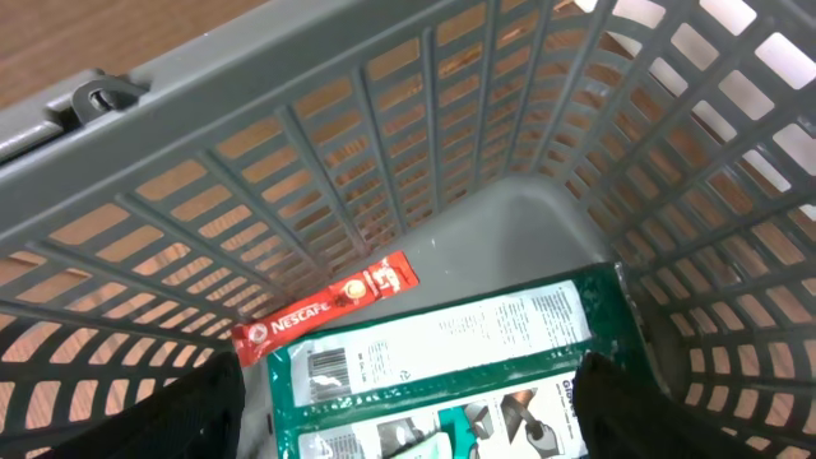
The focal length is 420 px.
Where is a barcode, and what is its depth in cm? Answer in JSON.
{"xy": [329, 386], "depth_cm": 32.9}
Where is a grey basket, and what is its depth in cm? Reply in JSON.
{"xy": [310, 131], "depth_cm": 19.5}
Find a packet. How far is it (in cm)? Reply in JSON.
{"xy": [386, 278], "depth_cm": 36.1}
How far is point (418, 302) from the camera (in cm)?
35.9
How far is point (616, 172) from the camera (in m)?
0.310
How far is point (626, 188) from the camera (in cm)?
30.9
